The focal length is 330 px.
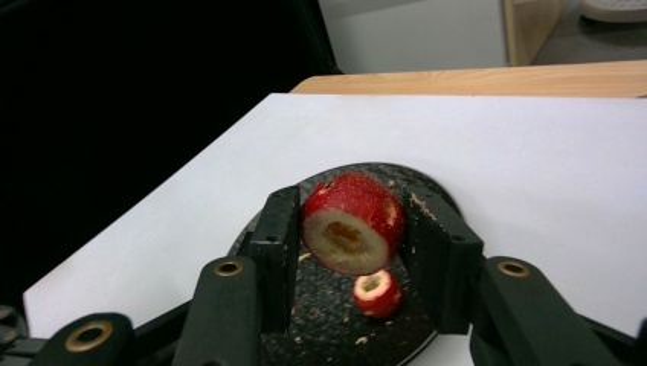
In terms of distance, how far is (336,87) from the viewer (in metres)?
0.568

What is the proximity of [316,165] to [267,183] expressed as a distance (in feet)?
0.225

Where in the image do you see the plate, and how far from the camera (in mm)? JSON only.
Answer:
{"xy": [312, 313], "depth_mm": 241}

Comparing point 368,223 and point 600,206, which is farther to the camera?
point 600,206

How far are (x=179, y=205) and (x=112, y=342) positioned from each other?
46.0 cm

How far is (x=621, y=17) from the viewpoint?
1327mm

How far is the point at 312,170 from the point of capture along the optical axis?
402 millimetres

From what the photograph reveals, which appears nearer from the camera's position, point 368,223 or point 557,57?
point 368,223

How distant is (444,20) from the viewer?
49.18 inches

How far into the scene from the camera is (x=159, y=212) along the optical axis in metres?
0.490

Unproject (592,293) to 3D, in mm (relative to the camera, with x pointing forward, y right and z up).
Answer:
(186, 153, -62)

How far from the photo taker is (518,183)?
10.29 inches

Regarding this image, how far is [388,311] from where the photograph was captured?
0.206 meters

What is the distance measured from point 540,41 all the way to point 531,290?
5.978 ft

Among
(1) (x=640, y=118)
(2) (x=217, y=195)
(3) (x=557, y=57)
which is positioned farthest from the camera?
(3) (x=557, y=57)

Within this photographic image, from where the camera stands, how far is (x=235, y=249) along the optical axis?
0.310 meters

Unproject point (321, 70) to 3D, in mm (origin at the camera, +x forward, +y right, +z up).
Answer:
(1080, -3, 370)

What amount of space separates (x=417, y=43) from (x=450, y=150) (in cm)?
115.5

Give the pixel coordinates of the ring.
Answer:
(377,295)
